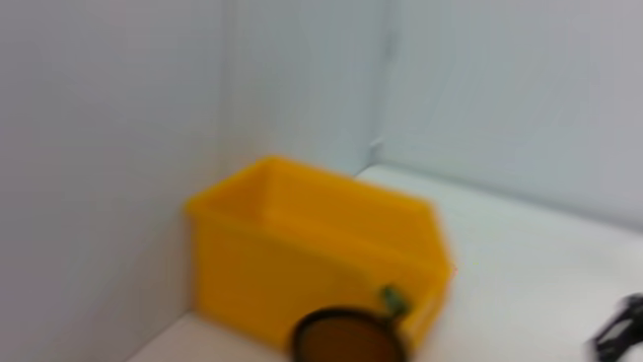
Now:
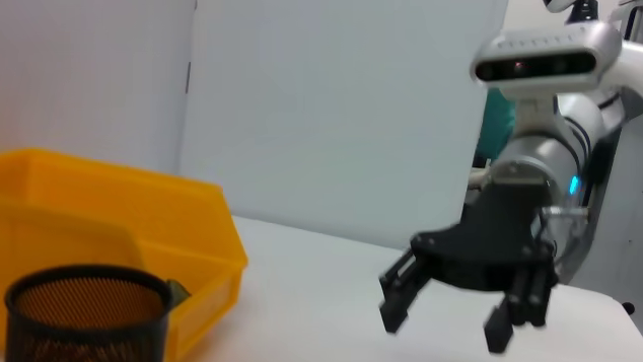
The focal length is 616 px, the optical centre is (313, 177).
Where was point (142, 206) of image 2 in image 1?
[363, 214]
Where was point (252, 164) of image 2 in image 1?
[448, 134]
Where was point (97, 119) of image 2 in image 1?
[316, 115]
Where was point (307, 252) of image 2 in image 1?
[504, 230]
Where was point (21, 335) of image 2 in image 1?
out of view
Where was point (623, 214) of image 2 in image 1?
out of view
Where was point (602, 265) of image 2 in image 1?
out of view
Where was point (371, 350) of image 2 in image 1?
[570, 354]
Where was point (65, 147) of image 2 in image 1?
[292, 146]
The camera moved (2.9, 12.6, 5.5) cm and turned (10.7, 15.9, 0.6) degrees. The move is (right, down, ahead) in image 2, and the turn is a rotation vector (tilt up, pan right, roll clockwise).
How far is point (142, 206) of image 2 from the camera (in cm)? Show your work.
In image 1: (363, 214)
Lens distortion: small
Corrected for the turn = (363, 214) rotated by (-10.7, -15.9, -0.6) degrees = (190, 335)
Parallax in y = 335 - 206 = 129 px
Pixels from centre = 335 - 177 = 158 px
Depth = (focal length * move down - pixels from centre * move ahead) / parallax = (616 * 12.6 - 158 * 5.5) / 129 = (7761.6 - 869) / 129 = 6892.6 / 129 = 53.4 cm
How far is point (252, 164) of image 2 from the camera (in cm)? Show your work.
In image 1: (448, 134)
Lens distortion: small
Corrected for the turn = (448, 134) rotated by (-10.7, -15.9, -0.6) degrees = (275, 249)
Parallax in y = 249 - 164 = 85 px
Pixels from centre = 249 - 177 = 72 px
Depth = (focal length * move down - pixels from centre * move ahead) / parallax = (616 * 12.6 - 72 * 5.5) / 85 = (7761.6 - 396) / 85 = 7365.6 / 85 = 86.7 cm
